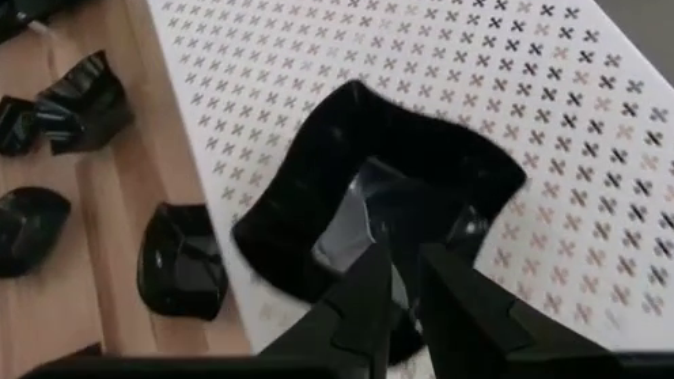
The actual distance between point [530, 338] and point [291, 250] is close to 5.1 in.
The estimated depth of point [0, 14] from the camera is 21.5 in.
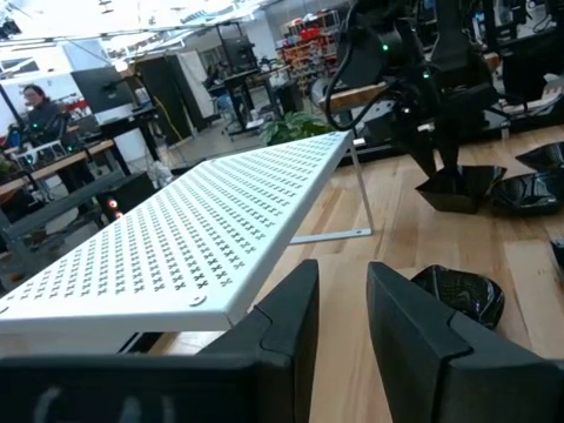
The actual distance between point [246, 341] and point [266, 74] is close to 174.6 in.
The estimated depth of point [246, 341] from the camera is 2.5 in.
